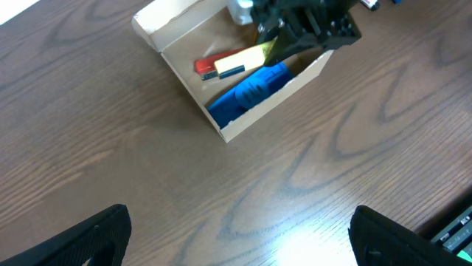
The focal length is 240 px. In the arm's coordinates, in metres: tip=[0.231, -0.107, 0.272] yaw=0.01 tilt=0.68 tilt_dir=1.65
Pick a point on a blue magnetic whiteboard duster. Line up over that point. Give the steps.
Blue magnetic whiteboard duster: at (269, 78)
Going straight down, the gripper lands at: (247, 196)
Offset right in the picture: about 0.036 m
Offset up in the picture: about 0.180 m
Picture right, in the arm's axes = (cos(yaw), sin(yaw)) = (cos(0.01), sin(0.01)) = (1.000, 0.010)
Picture up, in the arm's axes = (-sin(yaw), cos(yaw)) = (-0.010, 1.000)
Move = offset right * picture right + offset up * picture up = 0.036 * (1.000, 0.010) + 0.180 * (-0.010, 1.000) = (0.034, 0.180) m
Target = tip + move = (0.231, -0.107) + (0.034, 0.180) = (0.265, 0.073) m
Distance to move = sqrt(0.034^2 + 0.180^2) = 0.183 m
Already lined up (within 0.02 m)? 0.183 >= 0.02, so no
